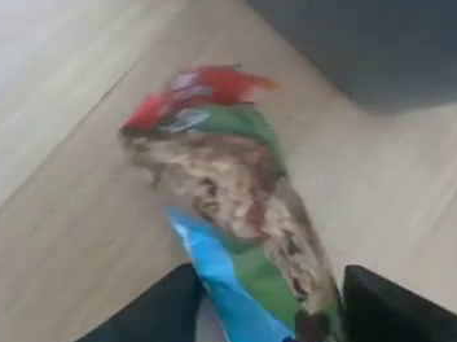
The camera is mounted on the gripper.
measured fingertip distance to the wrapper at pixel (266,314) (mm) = 20
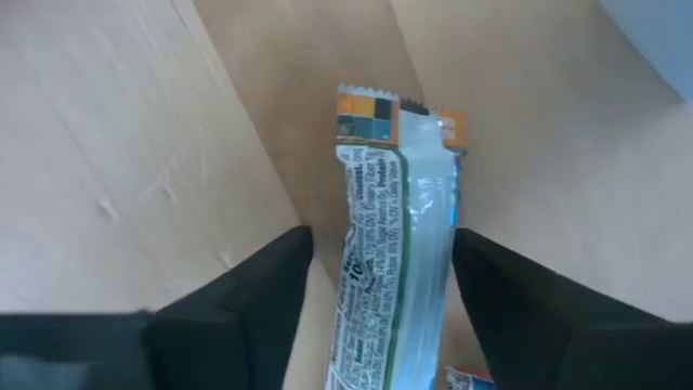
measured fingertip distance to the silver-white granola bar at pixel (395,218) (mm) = 32
